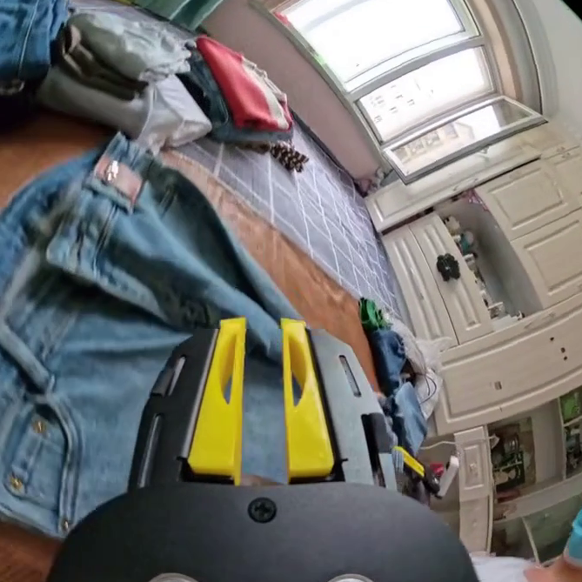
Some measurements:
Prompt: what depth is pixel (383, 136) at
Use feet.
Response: 11.5 ft.

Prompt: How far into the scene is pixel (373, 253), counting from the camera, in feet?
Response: 9.1 ft.

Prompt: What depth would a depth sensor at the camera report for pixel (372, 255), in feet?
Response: 8.9 ft.

